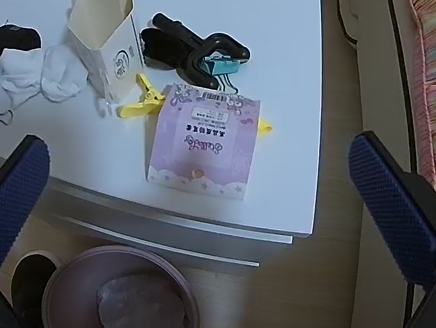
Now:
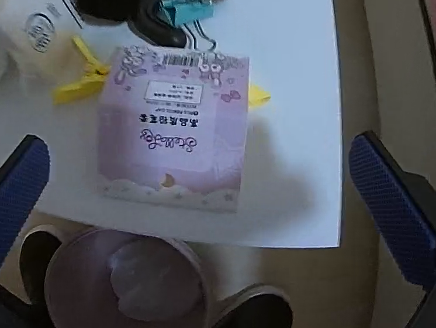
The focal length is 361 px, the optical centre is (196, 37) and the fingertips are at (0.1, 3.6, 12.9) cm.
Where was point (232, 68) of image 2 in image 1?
[248, 105]
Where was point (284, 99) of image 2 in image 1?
[282, 130]
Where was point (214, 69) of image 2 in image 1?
[236, 104]
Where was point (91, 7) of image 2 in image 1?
[153, 53]
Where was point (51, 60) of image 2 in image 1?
[121, 85]
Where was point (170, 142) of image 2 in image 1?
[205, 145]
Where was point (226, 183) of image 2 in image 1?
[238, 177]
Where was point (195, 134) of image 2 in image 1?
[222, 142]
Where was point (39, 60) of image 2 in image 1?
[115, 83]
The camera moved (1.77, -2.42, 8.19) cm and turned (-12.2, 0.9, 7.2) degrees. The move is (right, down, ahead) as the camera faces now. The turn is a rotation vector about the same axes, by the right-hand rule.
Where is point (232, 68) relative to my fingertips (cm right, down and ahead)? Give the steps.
In image 1: (248, 105)
Lens distortion: small
Corrected for the turn = (248, 105) rotated by (12.2, -0.9, -7.2) degrees = (245, 21)
Disparity in y = 21 - 68 = -47 px
Pixels from centre = 21 - 37 = -16 px
Depth = (focal length * move down - pixels from centre * move ahead) / disparity = (361 * (-2.42) - (-16) * 8.19) / (-47) = (-873.62 - (-131.04)) / (-47) = -742.58 / (-47) = 15.8 cm
Right of the camera = (x - centre x) * depth / focal length = (232 - 196) * 15.8 / 361 = 1.6 cm
Down from the camera = (y - centre y) * depth / focal length = (68 - 37) * 15.8 / 361 = 1.4 cm
From the fingertips = (right, down, depth) - fingertips = (1.6, 1.4, 15.8) - (0.1, 3.6, 12.9) = (1.5, -2.2, 2.9) cm
Between the fingers? no
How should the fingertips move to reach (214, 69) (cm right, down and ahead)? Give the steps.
In image 1: (236, 104)
Lens distortion: small
Corrected for the turn = (236, 104) rotated by (12.2, -0.9, -7.2) degrees = (233, 21)
Disparity in y = 21 - 69 = -48 px
Pixels from centre = 21 - 37 = -16 px
Depth = (focal length * move down - pixels from centre * move ahead) / disparity = (361 * (-2.42) - (-16) * 8.19) / (-48) = (-873.62 - (-131.04)) / (-48) = -742.58 / (-48) = 15.5 cm
Right of the camera = (x - centre x) * depth / focal length = (214 - 196) * 15.5 / 361 = 0.8 cm
Down from the camera = (y - centre y) * depth / focal length = (69 - 37) * 15.5 / 361 = 1.4 cm
From the fingertips = (right, down, depth) - fingertips = (0.8, 1.4, 15.5) - (0.1, 3.6, 12.9) = (0.7, -2.2, 2.6) cm
Between the fingers? no
